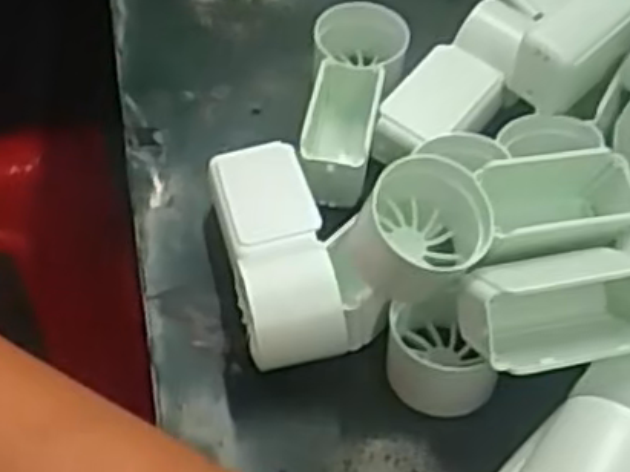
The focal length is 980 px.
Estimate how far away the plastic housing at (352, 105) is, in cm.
40.6
